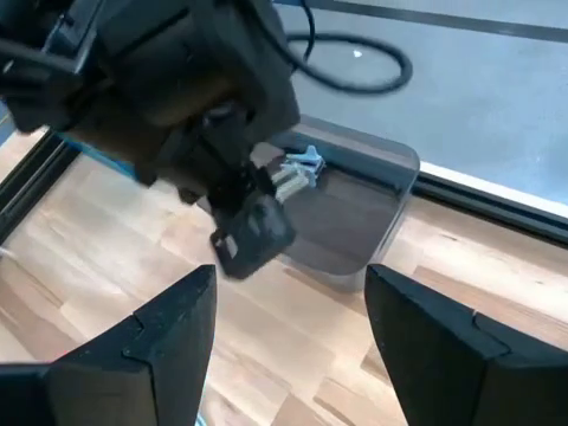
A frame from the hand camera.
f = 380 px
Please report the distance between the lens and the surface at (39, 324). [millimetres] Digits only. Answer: 458
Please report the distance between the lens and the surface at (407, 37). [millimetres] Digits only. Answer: 1731
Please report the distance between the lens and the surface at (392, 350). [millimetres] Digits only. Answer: 91
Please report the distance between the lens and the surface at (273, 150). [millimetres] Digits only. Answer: 497
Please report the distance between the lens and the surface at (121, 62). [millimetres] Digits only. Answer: 170
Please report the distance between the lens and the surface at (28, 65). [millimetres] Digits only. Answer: 155
